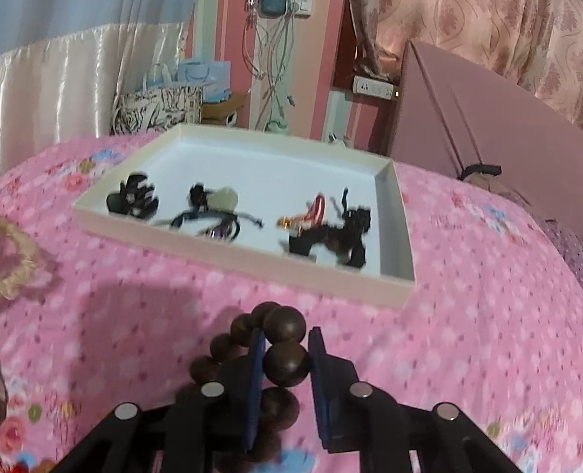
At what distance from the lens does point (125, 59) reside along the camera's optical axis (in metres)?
0.538

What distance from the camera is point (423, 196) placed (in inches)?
14.31

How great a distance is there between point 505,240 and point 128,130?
83.9 centimetres

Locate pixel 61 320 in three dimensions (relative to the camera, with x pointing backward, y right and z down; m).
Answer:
(-0.166, -0.182, 0.062)

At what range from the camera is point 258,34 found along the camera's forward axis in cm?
83.3

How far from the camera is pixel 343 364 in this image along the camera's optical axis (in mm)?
87

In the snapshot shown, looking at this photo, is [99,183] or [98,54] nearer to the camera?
[99,183]

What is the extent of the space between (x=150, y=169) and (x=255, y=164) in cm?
14.5

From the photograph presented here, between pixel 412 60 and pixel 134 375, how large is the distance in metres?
1.045

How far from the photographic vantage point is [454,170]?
3.027 feet

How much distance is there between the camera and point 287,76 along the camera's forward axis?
0.930m

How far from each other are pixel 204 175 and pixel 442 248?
29.5 cm

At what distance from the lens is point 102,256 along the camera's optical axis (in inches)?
8.85

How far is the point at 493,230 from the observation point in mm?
325

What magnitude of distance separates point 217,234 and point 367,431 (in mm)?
228

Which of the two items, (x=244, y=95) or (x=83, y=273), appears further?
(x=244, y=95)

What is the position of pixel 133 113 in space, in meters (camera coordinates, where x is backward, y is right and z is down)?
(-0.612, -0.400, -0.327)

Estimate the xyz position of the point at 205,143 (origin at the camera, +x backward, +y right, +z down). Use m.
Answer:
(-0.412, -0.130, -0.145)

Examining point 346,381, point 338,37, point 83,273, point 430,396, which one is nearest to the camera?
point 346,381

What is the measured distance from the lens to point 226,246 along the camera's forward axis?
0.212 metres

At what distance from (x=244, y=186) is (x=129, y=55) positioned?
603mm

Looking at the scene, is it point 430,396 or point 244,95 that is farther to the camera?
point 244,95

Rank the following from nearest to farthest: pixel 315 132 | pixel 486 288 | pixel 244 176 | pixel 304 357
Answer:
pixel 304 357 < pixel 486 288 < pixel 244 176 < pixel 315 132
